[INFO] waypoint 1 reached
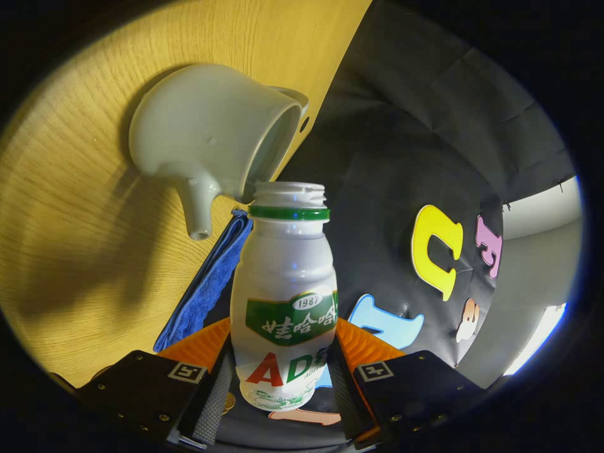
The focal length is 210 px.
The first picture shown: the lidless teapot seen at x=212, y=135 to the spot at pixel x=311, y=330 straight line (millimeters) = 94
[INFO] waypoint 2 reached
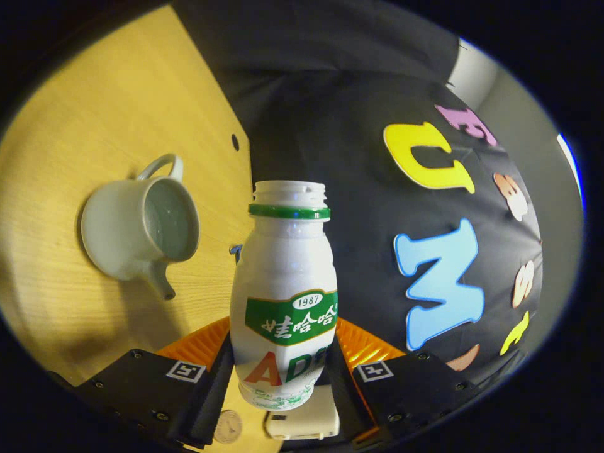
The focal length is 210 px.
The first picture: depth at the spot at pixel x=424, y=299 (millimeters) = 465
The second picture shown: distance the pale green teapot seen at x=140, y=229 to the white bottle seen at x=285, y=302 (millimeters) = 69
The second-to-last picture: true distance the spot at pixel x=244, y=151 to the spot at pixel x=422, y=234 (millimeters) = 591
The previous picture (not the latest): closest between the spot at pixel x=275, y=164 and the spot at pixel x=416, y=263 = spot at pixel x=275, y=164
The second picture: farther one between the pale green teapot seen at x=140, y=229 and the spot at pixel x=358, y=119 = spot at pixel x=358, y=119
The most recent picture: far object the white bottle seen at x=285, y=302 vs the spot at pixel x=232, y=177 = spot at pixel x=232, y=177
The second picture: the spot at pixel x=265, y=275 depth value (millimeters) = 79
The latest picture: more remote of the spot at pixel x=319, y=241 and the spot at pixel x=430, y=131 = spot at pixel x=430, y=131
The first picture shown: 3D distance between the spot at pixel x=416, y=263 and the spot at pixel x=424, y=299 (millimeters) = 127
